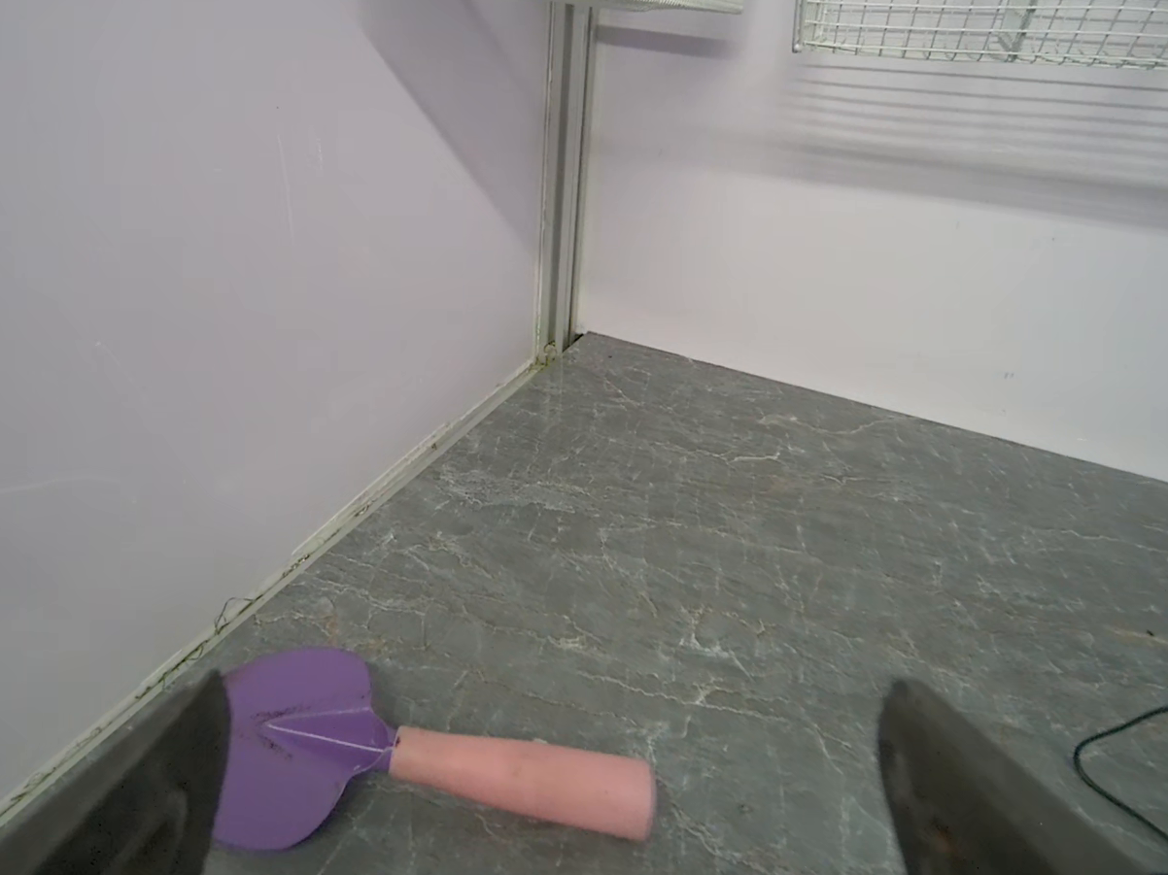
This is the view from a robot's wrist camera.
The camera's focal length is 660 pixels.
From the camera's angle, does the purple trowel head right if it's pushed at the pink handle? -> yes
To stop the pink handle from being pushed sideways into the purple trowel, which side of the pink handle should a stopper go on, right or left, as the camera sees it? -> left
